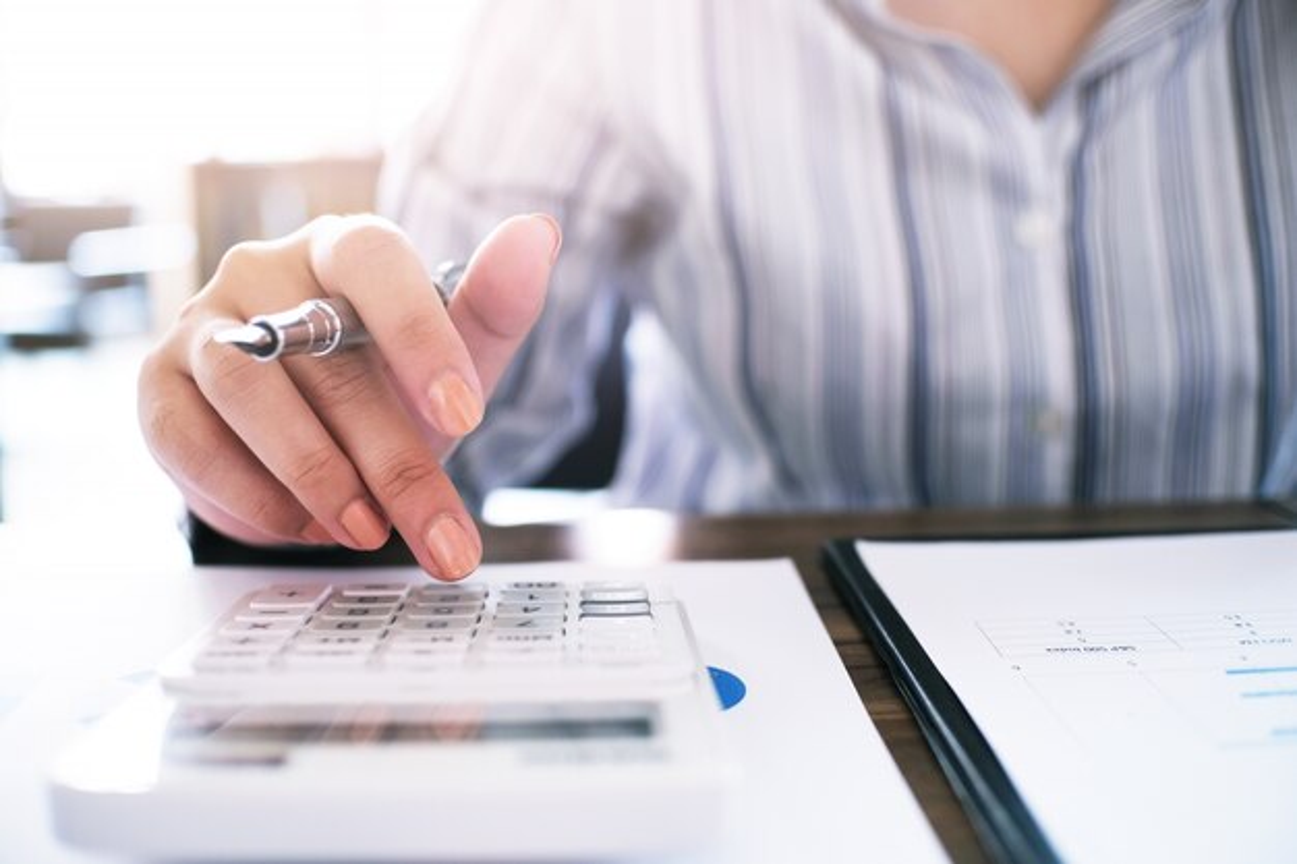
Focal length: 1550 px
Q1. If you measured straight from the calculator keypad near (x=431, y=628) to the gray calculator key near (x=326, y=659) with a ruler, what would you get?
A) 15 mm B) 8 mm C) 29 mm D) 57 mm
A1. C

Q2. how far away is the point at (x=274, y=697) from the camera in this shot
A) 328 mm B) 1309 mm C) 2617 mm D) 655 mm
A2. A

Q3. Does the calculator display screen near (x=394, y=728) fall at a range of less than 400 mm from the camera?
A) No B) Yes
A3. B

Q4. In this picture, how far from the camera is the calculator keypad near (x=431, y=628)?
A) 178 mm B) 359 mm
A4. B

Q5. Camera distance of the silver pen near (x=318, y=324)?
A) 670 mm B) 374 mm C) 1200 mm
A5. B

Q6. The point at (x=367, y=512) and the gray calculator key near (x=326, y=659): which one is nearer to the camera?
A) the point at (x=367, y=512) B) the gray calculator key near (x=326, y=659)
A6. B

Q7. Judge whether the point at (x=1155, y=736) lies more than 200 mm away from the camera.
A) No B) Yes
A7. B

